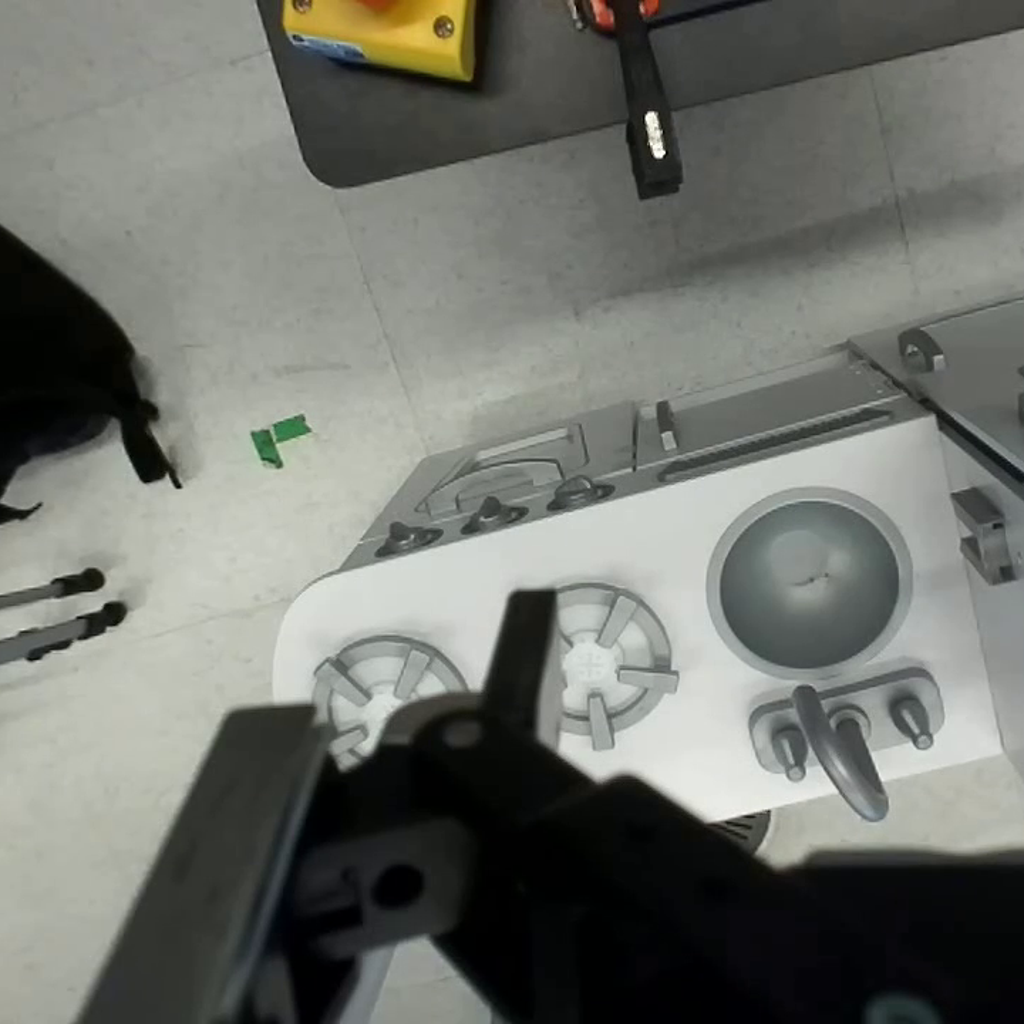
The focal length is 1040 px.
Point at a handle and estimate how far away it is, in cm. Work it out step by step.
Position in the image: (977, 514)
Opposite edges: (973, 489), (992, 585)
Size in the image = √((992 - 973)² + (585 - 489)²) = 98 px
Actual size ≈ 6.9 cm
Depth = focal length × actual size / size in the image = 1040 × 6.9 / 98 = 73.2 cm
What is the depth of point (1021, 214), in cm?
121.3
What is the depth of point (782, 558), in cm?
85.3
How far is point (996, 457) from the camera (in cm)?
72.1
